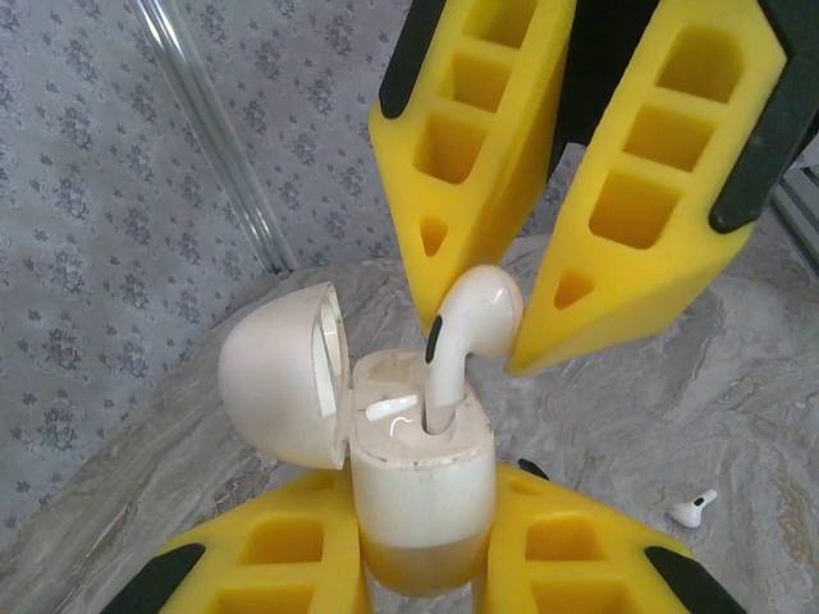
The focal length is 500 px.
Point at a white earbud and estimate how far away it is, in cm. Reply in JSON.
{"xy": [467, 326], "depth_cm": 7.5}
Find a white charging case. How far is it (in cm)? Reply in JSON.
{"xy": [422, 472], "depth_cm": 6.5}
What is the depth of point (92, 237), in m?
0.595
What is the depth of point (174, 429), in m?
0.532
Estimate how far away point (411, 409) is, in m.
0.074
